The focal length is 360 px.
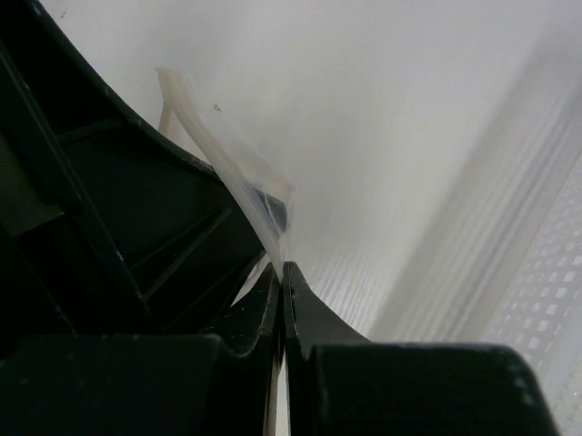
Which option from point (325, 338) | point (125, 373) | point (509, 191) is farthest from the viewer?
point (509, 191)

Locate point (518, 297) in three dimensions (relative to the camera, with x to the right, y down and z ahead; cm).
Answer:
(16.5, 5.5, 25.6)

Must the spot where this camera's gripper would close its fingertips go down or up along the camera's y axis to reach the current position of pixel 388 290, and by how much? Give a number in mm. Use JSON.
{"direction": "down", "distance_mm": 30}

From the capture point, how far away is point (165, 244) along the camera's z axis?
0.322ft

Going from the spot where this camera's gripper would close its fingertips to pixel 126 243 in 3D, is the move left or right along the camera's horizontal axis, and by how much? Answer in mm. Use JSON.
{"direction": "left", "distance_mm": 37}

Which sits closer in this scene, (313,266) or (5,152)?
(5,152)

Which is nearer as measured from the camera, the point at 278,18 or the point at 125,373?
the point at 125,373

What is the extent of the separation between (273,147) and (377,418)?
0.233 metres

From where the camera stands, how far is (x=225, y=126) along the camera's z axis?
0.246m

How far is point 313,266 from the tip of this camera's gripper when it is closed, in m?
0.105

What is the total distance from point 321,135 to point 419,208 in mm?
90

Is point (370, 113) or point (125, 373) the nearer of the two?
point (125, 373)

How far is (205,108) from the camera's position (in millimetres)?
244

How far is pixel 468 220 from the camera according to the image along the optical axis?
268mm

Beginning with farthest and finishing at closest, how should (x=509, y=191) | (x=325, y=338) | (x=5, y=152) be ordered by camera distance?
1. (x=509, y=191)
2. (x=325, y=338)
3. (x=5, y=152)

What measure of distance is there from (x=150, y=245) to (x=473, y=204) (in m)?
0.248

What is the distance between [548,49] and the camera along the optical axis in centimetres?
28.2

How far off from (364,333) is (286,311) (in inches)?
7.05

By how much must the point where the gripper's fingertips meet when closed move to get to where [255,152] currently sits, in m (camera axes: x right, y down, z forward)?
(-0.021, -0.068, 0.099)

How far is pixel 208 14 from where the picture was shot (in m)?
0.249

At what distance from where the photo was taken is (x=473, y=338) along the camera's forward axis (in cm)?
26.4

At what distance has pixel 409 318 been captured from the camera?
259mm

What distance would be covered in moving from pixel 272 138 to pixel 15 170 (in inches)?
8.10

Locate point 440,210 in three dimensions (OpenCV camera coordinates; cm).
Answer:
(11.2, -0.8, 26.5)

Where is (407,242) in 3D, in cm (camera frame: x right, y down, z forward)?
(8.6, 1.6, 26.1)

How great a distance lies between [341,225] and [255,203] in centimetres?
12.9

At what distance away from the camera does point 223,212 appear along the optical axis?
11.8 cm
